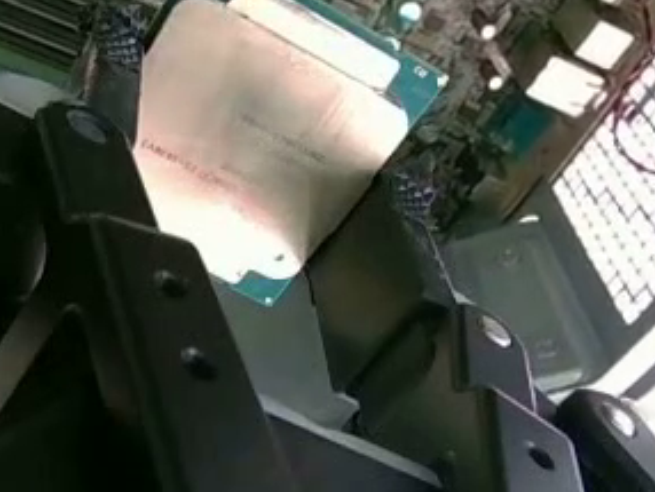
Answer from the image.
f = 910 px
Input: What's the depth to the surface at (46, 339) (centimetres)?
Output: ~8.8 centimetres.
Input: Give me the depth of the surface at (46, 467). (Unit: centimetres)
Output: ~6.8 centimetres.
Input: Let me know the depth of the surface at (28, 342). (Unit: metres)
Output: ~0.091 metres.
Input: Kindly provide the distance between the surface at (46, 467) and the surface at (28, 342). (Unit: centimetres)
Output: ~2.6 centimetres.
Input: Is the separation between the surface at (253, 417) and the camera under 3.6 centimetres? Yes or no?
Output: No.
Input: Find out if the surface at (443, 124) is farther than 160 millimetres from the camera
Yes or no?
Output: Yes.
